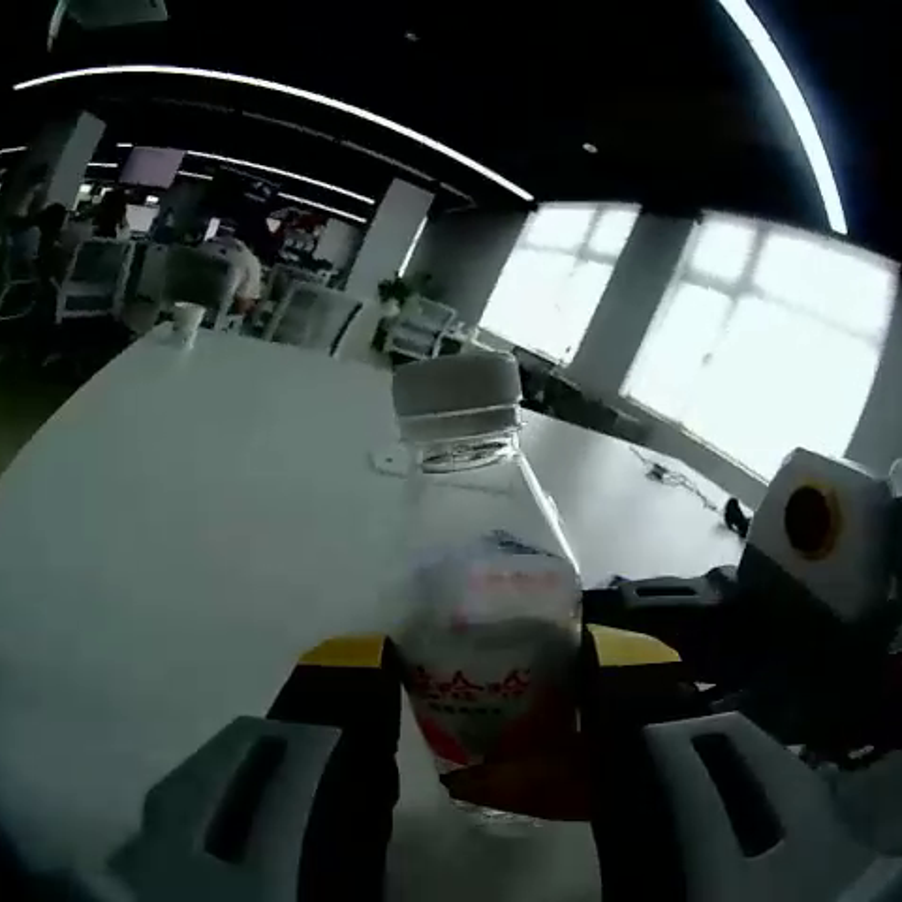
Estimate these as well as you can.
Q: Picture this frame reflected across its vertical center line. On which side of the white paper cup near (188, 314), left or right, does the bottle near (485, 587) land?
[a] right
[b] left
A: [b]
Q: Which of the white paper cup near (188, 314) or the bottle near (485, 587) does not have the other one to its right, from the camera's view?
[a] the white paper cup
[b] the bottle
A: [b]
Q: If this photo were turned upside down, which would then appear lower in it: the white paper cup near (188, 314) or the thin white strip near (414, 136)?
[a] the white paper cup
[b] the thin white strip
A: [b]
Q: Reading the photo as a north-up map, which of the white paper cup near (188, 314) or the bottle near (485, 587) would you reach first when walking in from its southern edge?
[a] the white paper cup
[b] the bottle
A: [b]
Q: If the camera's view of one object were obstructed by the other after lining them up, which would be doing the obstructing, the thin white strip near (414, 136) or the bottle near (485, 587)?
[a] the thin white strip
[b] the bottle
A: [b]
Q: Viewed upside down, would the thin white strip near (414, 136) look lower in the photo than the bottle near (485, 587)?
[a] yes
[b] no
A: [a]
